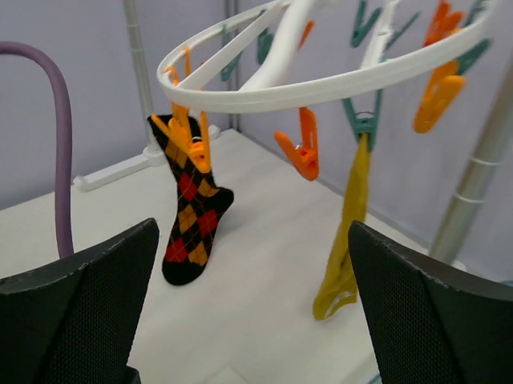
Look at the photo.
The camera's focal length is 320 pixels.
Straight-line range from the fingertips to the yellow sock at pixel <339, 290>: 10.5in.
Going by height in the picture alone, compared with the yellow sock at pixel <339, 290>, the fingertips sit higher.
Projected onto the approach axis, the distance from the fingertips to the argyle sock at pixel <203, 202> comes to 8.5in.
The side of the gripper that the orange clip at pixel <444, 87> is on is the right.
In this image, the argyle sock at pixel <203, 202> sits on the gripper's left.
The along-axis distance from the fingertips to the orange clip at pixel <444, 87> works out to 4.5in.
